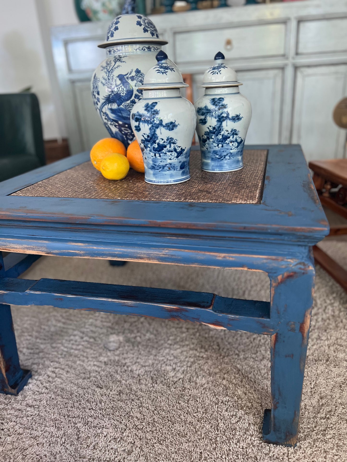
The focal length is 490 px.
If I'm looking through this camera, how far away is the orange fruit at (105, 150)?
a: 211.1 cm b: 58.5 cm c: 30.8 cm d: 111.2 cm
d
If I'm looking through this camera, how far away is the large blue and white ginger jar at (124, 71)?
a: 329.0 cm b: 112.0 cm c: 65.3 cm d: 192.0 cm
b
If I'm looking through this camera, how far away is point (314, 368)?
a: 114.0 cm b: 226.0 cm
a
